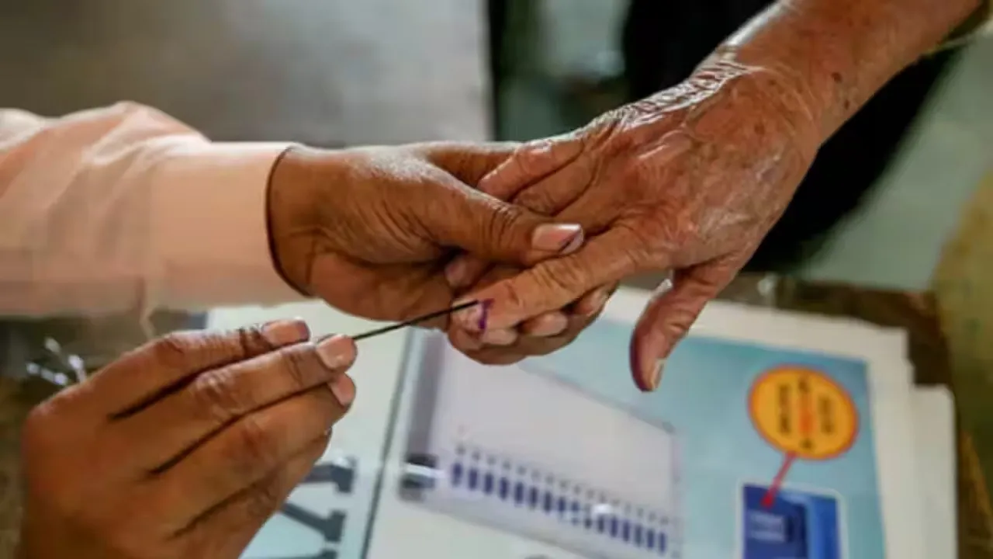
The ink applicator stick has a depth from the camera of 57.5cm.
